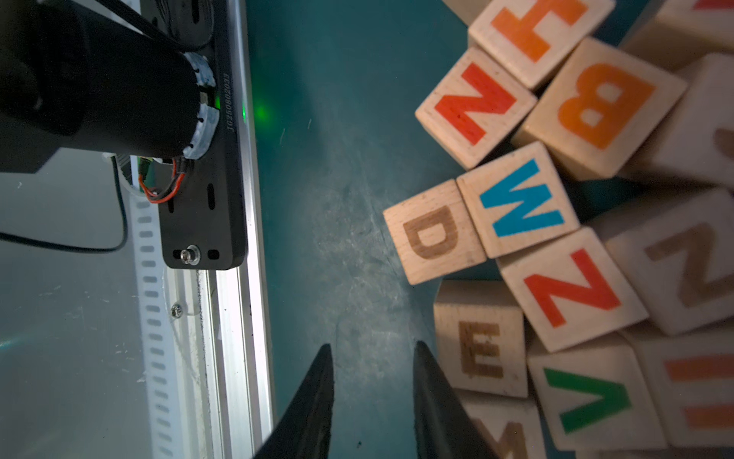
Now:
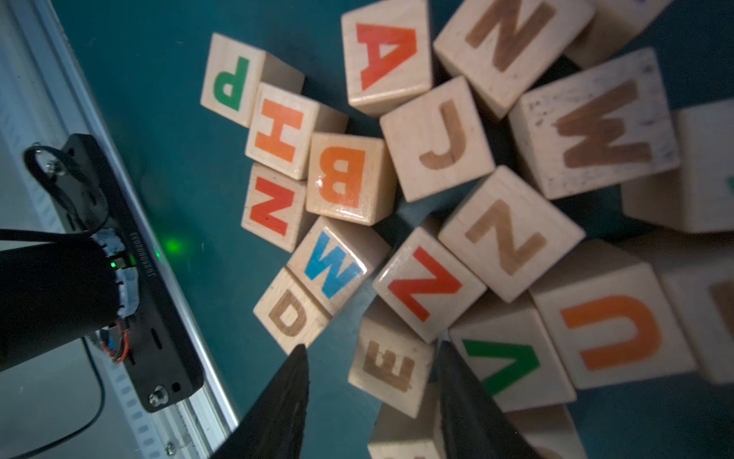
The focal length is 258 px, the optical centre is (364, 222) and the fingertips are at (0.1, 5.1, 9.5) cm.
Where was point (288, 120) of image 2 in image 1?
[560, 8]
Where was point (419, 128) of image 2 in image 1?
out of view
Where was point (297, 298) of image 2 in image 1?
[455, 220]
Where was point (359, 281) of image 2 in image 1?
[554, 233]
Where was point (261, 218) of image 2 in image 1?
[450, 113]
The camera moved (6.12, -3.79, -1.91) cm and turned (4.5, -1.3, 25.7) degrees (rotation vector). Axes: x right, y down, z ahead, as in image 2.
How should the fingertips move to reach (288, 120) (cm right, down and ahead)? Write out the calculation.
Same point in image 1: (560, 8)
Lens distortion: small
Without the rotation = (560, 8) rotated by (-4.5, 1.3, -25.7) degrees = (453, -22)
Parallax in x = 453 - 288 = 165 px
Pixels from centre = 453 - 364 = 89 px
Depth = (focal length * move right - pixels from centre * move ahead) / parallax = (258 * 6.12 - 89 * (-1.91)) / 165 = (1578.96 - (-169.99)) / 165 = 1748.95 / 165 = 10.6 cm
Right of the camera ~ -3.1 cm
Down from the camera ~ -3.9 cm
From the fingertips = (right, down, depth) - fingertips = (-3.1, -3.9, 10.6) - (0.1, 5.1, 9.5) = (-3.2, -9.0, 1.1) cm
Is that point where the fingertips would close? no
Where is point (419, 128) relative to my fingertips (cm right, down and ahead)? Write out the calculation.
Same point in image 1: out of view, so can't triangulate
Depth ~ 8.6 cm
Right of the camera ~ 1.8 cm
Down from the camera ~ -2.9 cm
From the fingertips = (right, down, depth) - fingertips = (1.8, -2.9, 8.6) - (0.1, 5.1, 9.5) = (1.7, -8.0, -0.9) cm
Is that point where the fingertips would close? no
